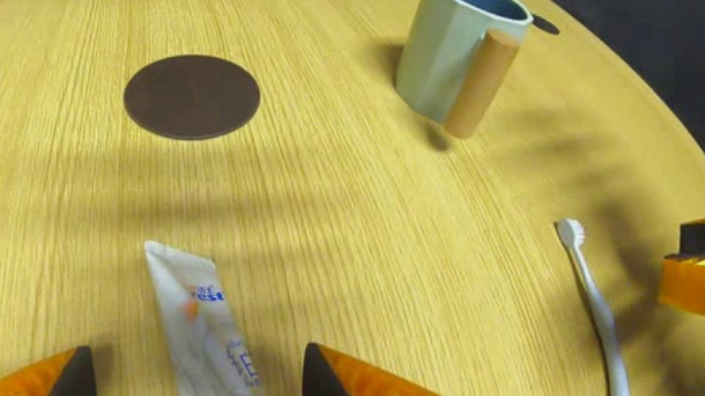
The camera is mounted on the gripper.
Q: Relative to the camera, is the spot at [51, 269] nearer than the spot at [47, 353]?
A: nope
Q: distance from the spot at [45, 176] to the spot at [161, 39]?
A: Close to 160 millimetres.
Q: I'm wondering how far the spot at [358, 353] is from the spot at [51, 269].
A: Approximately 149 millimetres.
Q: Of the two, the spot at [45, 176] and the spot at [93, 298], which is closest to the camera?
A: Closer: the spot at [93, 298]
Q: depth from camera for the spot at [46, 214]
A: The spot at [46, 214] sits about 176 millimetres away.
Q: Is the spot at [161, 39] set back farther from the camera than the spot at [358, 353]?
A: yep
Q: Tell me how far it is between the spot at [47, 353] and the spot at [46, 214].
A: About 83 millimetres.
